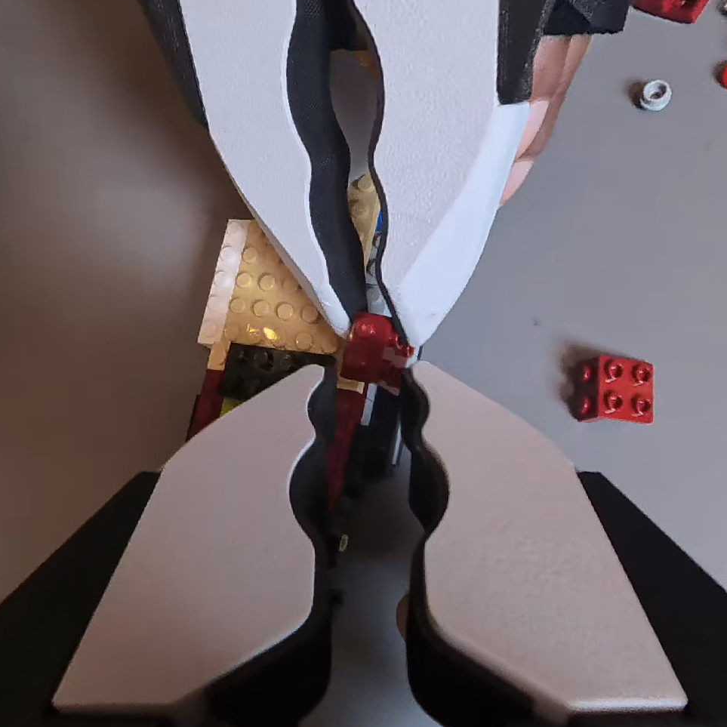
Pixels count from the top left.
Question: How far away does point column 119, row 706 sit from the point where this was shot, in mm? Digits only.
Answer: 60

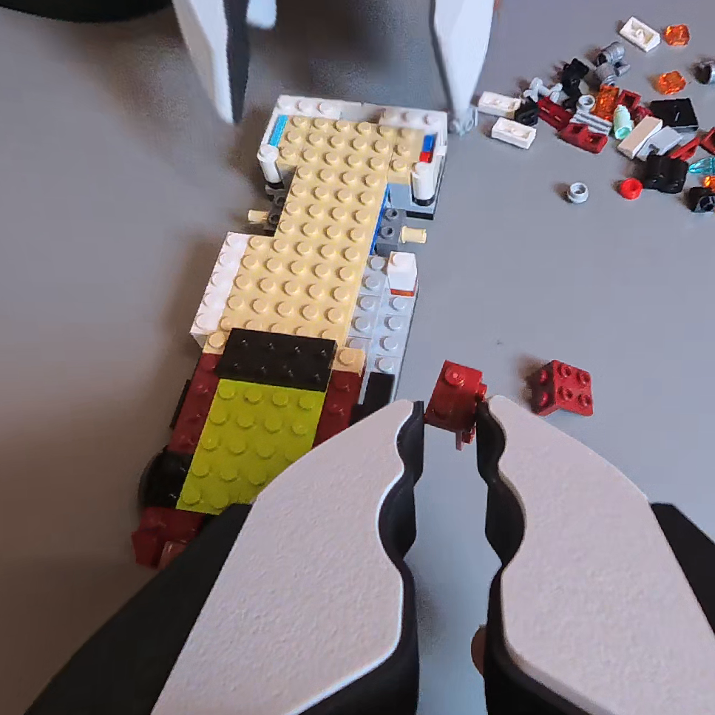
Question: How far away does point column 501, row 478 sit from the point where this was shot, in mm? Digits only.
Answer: 96

